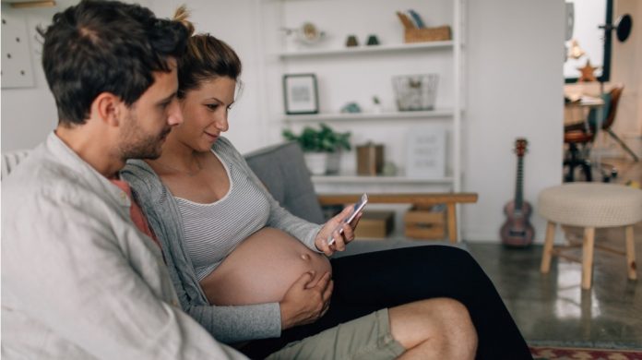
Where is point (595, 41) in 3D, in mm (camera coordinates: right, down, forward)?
(3344, -1692, 6621)

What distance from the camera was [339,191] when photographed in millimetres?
3787

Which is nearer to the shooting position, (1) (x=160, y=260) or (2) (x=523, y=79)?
(1) (x=160, y=260)

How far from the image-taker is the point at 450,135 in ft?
11.6

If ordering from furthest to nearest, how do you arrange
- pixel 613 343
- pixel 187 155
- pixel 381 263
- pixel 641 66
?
pixel 641 66, pixel 613 343, pixel 381 263, pixel 187 155

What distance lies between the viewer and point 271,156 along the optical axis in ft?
6.64

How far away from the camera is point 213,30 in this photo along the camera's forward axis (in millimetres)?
3697

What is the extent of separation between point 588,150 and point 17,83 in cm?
544

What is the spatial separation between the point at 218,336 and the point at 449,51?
2.77 metres

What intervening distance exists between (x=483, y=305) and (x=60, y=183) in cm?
107

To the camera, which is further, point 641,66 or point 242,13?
point 641,66

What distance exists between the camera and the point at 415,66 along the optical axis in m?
3.50

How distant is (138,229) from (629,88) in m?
7.24

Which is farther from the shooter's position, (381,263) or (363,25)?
(363,25)

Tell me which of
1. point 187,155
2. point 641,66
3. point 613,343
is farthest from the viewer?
point 641,66

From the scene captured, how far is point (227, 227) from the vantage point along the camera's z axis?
1.31 m

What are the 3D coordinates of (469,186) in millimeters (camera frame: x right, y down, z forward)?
(971, 39, 3562)

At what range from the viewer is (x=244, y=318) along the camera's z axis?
44.9 inches

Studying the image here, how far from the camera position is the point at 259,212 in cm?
143

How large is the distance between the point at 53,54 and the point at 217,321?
23.4 inches

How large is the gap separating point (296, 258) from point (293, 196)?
0.75 m

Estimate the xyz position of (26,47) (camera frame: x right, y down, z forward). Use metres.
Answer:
(-1.23, -0.55, 2.26)

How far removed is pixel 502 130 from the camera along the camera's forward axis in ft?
11.3
